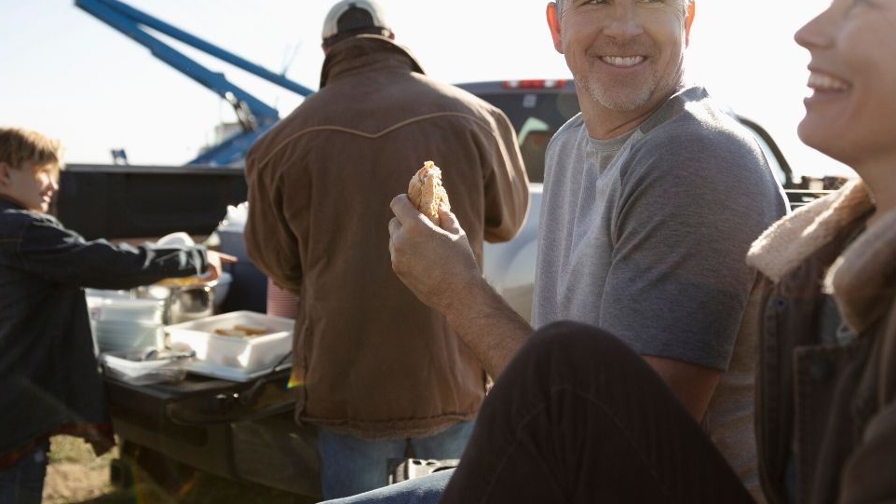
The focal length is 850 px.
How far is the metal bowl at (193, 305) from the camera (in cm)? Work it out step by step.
Opposite edges: (166, 304), (215, 304)
Physical size: about 23.9 cm
Size in the image = 215 - 166 = 49 px
Distance = focal length * physical size / size in the image = 850 * 23.9 / 49 = 414.6 cm
